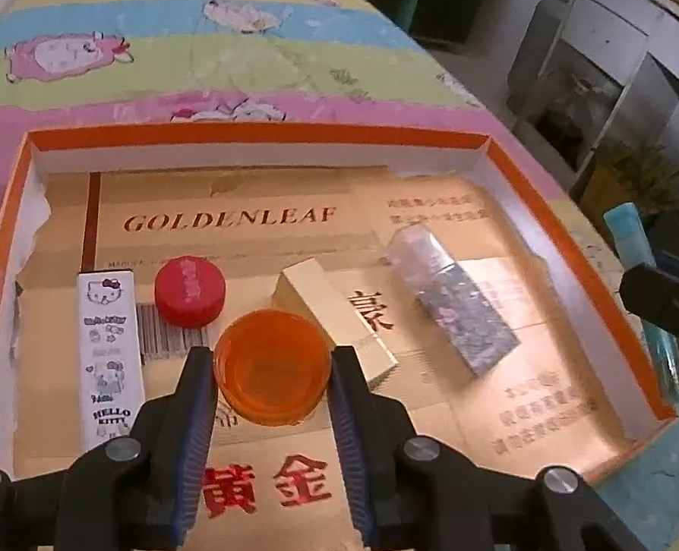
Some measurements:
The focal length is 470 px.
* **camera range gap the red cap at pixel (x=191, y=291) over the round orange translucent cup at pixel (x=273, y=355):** 5.8 cm
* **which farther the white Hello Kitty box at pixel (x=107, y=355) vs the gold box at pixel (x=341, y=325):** the gold box
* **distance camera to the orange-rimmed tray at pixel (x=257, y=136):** 25.3 cm
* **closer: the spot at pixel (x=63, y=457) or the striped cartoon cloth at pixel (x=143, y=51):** the spot at pixel (x=63, y=457)
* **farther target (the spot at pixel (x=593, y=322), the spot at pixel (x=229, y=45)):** the spot at pixel (x=229, y=45)
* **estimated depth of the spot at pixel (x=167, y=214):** 22.6 cm
